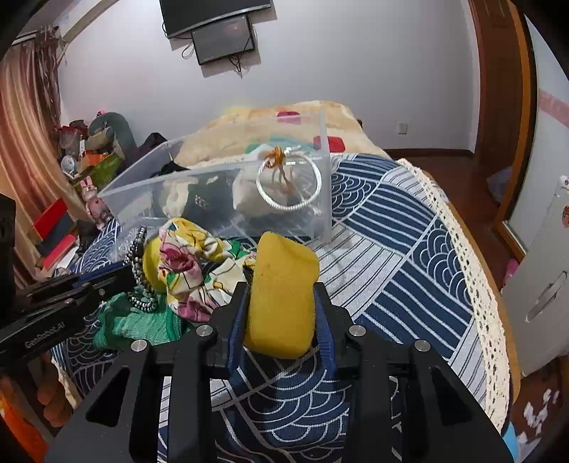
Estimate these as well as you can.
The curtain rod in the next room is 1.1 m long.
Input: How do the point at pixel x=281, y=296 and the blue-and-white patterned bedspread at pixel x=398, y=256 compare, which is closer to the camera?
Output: point at pixel x=281, y=296
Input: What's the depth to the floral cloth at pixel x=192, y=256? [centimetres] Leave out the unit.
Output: 13
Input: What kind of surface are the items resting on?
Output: They are on a flat surface covered with a dark blue and white patterned cloth that has a lacy cream edge.
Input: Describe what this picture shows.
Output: A black gripper is at a yellowish-brown object on a patterned cloth, with crumpled fabrics and a clear plastic bin behind it in a room.
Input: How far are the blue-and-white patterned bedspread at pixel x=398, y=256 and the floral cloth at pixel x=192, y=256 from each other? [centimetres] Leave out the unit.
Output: 15
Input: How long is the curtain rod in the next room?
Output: 1.1 m
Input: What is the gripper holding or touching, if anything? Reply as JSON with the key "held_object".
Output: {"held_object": "yellowish-brown rounded object"}
